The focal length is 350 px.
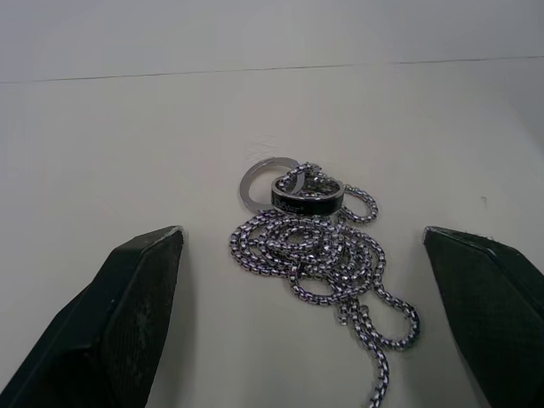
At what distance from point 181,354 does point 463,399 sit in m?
0.066

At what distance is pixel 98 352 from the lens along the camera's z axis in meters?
0.055

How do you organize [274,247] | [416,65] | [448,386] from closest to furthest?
[448,386], [274,247], [416,65]

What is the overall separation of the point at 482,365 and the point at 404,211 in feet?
0.160

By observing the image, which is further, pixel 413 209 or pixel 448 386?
pixel 413 209

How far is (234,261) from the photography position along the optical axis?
9.9 centimetres

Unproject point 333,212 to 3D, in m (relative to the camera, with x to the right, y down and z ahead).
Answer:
(0.018, 0.003, 0.102)

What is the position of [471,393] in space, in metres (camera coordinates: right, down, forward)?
(0.046, 0.043, 0.078)

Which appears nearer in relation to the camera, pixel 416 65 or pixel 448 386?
pixel 448 386

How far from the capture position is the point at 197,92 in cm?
14.7

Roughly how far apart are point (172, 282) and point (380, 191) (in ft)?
0.228

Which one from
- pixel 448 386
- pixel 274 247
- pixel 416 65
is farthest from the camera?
pixel 416 65

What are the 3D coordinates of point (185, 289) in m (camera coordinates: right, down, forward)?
(-0.024, 0.023, 0.094)

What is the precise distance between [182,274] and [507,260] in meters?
0.078

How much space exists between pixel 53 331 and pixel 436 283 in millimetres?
89

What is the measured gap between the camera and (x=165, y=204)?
112 millimetres

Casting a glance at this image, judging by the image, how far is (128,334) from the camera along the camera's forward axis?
0.064 meters

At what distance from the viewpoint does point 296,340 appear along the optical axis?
0.086 meters

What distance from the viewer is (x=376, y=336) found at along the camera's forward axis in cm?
8.6

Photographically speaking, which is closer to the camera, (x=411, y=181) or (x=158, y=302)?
(x=158, y=302)

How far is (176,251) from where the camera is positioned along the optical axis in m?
0.095

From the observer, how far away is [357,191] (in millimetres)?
112
